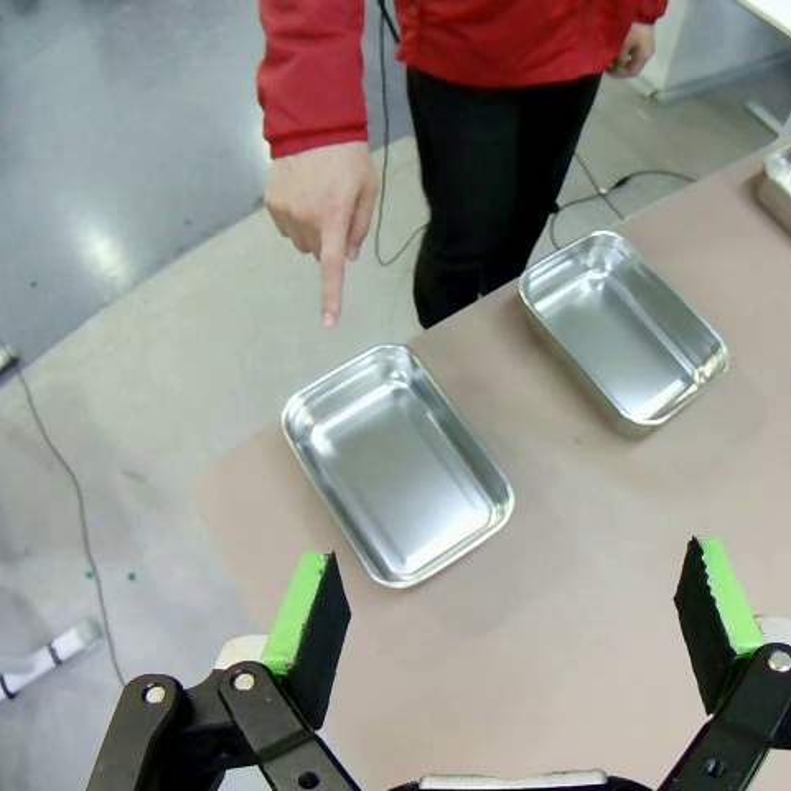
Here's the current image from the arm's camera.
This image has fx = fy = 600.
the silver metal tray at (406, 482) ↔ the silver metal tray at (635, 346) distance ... 26 cm
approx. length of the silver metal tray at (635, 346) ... 19 cm
